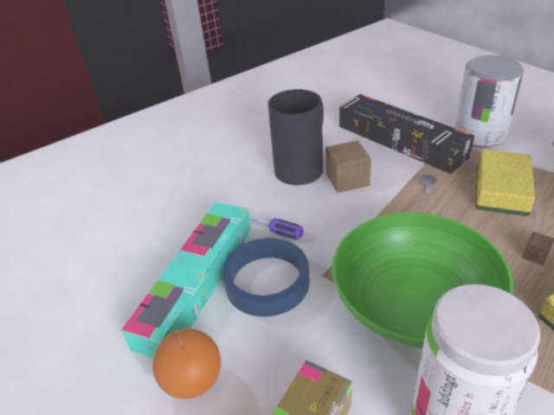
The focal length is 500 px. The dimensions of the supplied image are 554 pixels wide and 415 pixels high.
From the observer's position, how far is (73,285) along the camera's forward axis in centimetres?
57.5

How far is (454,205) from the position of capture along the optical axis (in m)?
0.631

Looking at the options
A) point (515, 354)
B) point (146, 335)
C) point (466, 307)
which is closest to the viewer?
point (515, 354)

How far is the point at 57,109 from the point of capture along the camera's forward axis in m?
2.110

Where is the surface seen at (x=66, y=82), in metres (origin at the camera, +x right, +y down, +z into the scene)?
(-0.868, -0.515, 2.078)

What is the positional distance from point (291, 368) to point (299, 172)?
0.283m

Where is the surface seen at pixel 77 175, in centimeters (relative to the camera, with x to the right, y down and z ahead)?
(-29.5, -4.7, 74.6)

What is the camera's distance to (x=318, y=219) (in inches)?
24.86

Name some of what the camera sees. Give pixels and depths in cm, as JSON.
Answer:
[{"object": "cube", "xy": [537, 248], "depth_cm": 53.6}, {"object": "key", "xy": [428, 182], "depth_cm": 66.4}, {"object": "can", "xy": [488, 98], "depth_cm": 67.2}, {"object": "sponge", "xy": [505, 182], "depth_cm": 61.2}]

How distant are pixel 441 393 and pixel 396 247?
0.779ft

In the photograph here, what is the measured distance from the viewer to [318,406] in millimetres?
398

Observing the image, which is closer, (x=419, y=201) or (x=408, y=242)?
(x=408, y=242)

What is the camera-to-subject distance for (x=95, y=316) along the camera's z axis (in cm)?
53.9

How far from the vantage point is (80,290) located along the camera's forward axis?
1.867 feet

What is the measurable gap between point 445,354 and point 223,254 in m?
0.294

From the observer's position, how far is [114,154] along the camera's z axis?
78.4cm

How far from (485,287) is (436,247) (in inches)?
8.37

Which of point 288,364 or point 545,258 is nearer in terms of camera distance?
point 288,364
